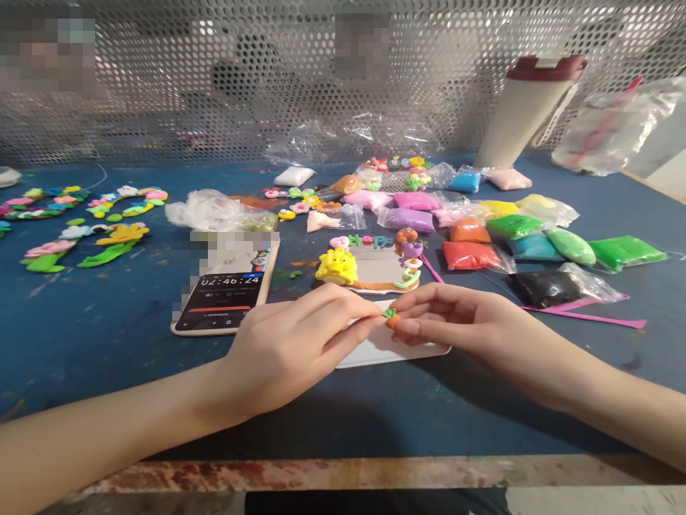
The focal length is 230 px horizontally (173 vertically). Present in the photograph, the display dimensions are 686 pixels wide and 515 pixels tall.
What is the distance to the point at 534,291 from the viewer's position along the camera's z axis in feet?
0.683

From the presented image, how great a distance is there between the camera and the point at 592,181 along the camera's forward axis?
0.382 metres

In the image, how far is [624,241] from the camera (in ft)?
0.787

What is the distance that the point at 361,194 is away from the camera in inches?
13.79

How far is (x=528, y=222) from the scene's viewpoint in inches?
9.44

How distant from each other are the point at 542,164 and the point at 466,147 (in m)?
0.158

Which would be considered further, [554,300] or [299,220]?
[299,220]

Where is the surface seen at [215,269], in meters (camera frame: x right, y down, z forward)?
(-0.142, 0.018, 0.266)

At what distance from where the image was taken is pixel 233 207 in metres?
0.329

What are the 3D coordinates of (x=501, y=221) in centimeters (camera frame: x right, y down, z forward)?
(19.2, -5.8, 26.0)

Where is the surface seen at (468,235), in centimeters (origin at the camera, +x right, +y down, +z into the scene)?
(15.4, -3.6, 26.7)

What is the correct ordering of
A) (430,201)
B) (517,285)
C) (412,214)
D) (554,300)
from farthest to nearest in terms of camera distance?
(430,201)
(412,214)
(517,285)
(554,300)

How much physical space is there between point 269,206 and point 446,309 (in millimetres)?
332

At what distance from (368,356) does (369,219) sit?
23.5 cm

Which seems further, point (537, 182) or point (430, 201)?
point (537, 182)

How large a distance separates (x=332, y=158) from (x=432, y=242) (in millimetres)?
341

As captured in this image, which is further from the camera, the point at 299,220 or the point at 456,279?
the point at 299,220

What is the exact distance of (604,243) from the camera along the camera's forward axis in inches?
9.51

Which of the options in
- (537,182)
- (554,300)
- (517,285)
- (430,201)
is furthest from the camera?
(537,182)

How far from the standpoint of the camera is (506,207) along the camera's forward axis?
11.72 inches

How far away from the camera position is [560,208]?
0.296 m

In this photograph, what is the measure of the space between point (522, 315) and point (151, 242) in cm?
42.7

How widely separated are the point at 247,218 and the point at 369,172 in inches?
8.92
